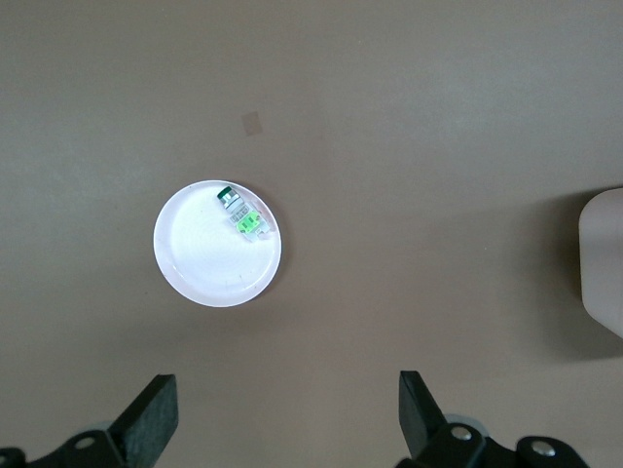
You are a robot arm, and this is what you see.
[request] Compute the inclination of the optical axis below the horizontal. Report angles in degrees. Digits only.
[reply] 81
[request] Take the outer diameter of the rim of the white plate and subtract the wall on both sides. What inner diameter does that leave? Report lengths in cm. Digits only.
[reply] 17
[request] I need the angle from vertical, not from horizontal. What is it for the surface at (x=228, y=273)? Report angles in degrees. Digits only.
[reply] 89
